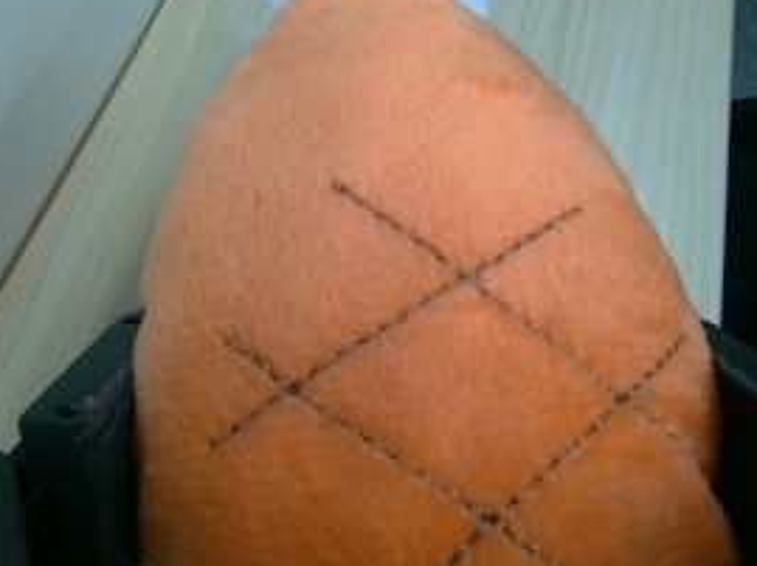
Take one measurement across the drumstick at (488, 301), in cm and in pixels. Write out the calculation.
True size ≈ 6.4 cm
Endpoints: (144, 301), (688, 301)
Size in pixels = 688 - 144 = 544 px
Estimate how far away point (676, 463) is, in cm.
6.5
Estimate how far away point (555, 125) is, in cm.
7.3
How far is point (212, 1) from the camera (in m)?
0.22
